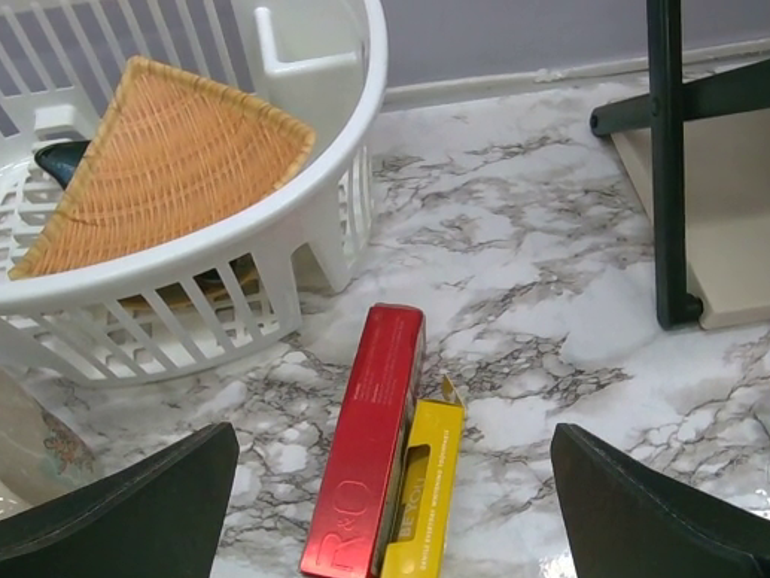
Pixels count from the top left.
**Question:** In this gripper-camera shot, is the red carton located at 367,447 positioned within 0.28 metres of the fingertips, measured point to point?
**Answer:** Yes.

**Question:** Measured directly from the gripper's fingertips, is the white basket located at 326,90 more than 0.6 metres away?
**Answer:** No.

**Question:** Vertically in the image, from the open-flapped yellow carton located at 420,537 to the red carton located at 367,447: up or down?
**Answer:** up

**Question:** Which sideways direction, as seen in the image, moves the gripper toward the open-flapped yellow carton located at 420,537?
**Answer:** right

